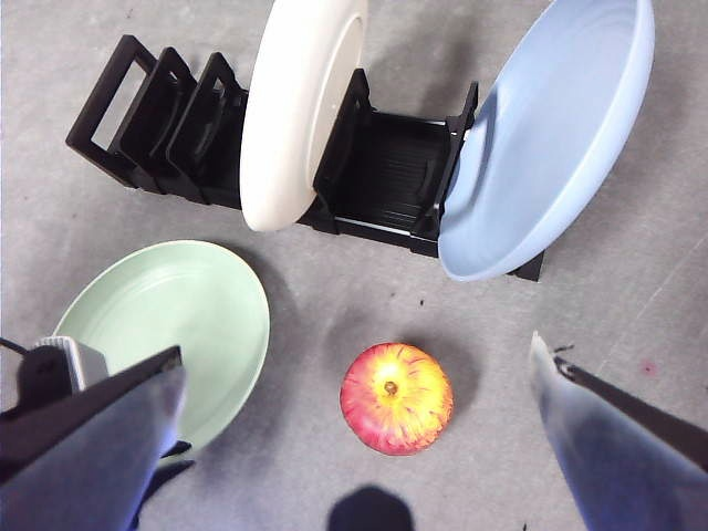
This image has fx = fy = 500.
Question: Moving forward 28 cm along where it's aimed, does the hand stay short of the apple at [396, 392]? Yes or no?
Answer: No

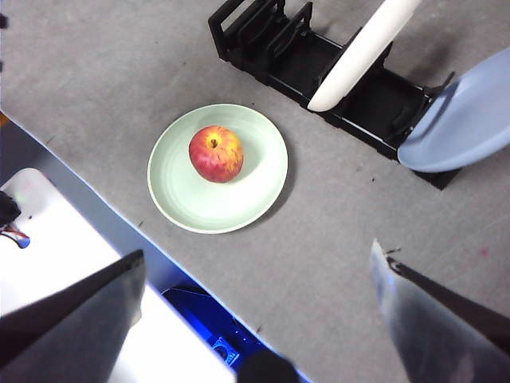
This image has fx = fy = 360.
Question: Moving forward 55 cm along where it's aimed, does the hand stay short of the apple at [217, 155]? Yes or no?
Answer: No

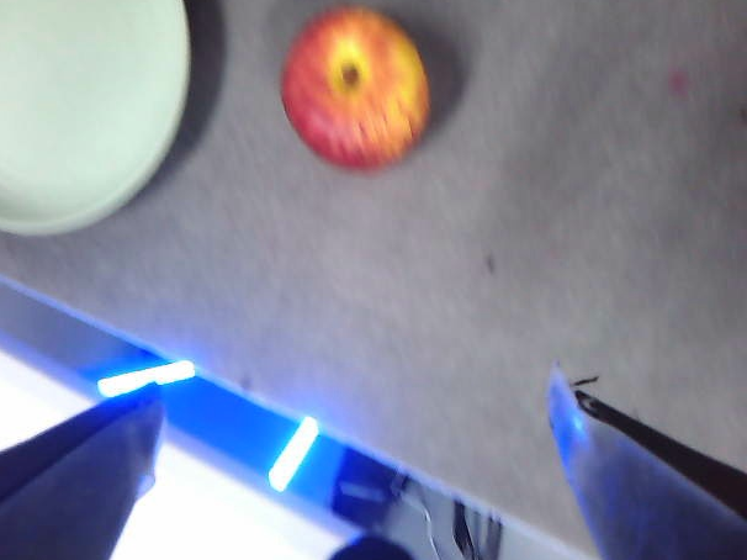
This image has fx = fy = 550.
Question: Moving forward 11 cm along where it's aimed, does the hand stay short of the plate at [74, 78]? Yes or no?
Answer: Yes

